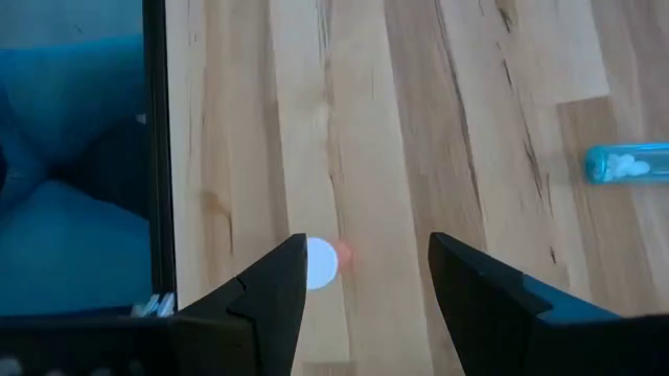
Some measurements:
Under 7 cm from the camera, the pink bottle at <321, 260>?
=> nope
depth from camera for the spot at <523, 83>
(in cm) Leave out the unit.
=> 22.3
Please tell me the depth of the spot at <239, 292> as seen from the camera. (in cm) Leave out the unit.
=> 6.7
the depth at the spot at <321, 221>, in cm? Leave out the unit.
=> 24.1
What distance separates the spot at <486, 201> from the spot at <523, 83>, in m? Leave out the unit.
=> 0.082
